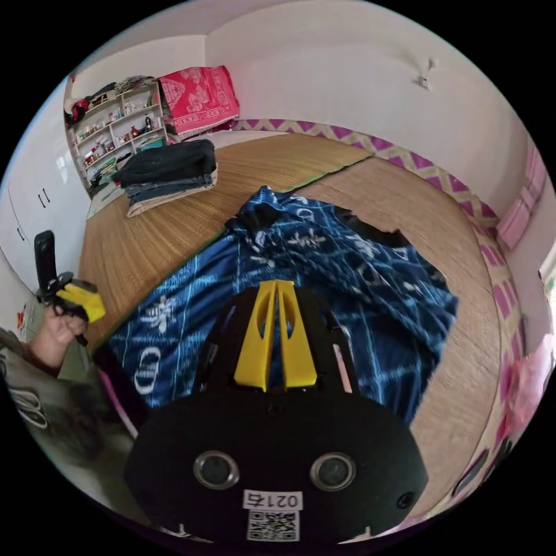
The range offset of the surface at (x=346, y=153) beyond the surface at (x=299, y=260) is 0.621 metres.
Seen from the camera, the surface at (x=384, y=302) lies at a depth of 0.255 metres.
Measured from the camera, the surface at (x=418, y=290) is 0.285 metres away.
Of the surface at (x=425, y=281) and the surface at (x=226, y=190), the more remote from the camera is the surface at (x=226, y=190).
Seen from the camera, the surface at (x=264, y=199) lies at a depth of 0.403 metres.
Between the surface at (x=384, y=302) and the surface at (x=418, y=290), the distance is 0.126 metres.
